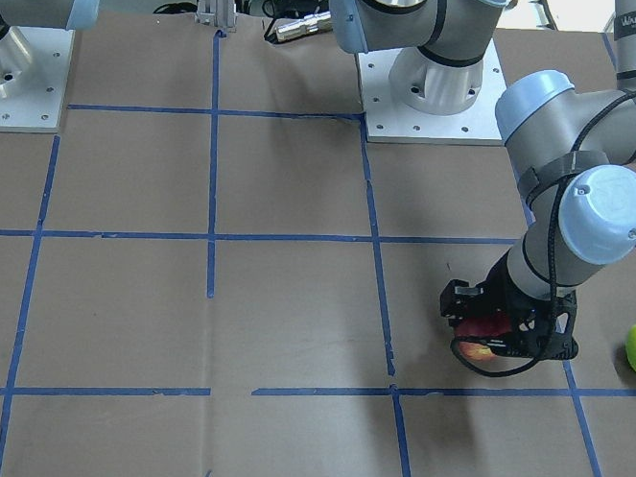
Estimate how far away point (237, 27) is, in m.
1.193
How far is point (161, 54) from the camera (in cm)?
115.6
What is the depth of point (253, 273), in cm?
94.4
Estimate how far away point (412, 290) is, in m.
0.943
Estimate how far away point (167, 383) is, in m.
0.857
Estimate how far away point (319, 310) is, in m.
0.916
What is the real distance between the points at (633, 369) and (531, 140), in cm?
43.0
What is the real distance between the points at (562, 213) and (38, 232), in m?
0.696
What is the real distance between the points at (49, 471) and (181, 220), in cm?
39.6
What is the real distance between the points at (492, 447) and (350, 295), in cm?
27.0
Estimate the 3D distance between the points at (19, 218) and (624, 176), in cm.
77.2
